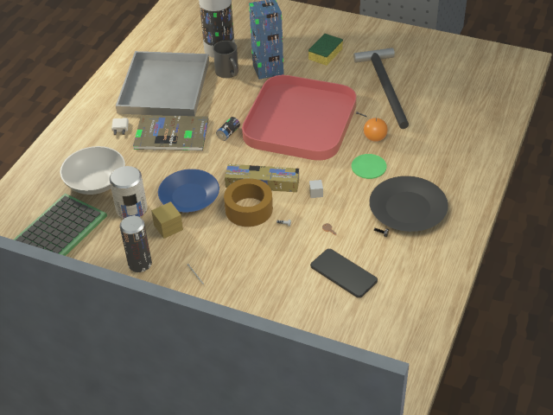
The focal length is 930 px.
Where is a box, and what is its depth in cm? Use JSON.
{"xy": [266, 175], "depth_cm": 221.6}
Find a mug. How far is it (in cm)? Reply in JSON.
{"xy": [225, 59], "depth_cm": 249.9}
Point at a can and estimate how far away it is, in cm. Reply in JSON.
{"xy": [136, 244], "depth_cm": 199.2}
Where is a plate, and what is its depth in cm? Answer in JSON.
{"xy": [188, 189], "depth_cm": 223.7}
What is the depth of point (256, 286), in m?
2.02
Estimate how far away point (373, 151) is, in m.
2.32
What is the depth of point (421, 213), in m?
2.16
